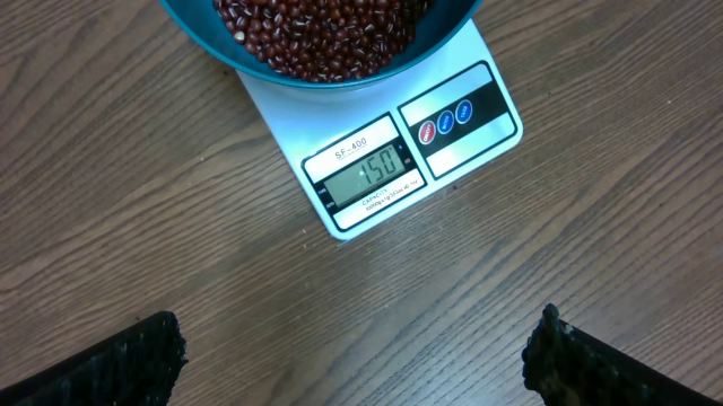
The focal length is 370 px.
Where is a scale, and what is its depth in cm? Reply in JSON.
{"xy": [389, 142], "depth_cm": 24.2}
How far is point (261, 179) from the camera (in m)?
0.257
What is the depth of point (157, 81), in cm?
25.3
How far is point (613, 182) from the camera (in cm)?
27.0
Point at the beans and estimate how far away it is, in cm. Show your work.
Position in the image: (305, 27)
Opposite edges: (235, 41), (414, 41)
Apparent size = 414 - 235 = 179 px
Physical size ≈ 10.2 cm
Distance from the camera = focal length * physical size / apparent size = 370 * 10.2 / 179 = 21.1 cm
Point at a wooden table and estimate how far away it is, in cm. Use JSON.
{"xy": [170, 226], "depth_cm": 25.5}
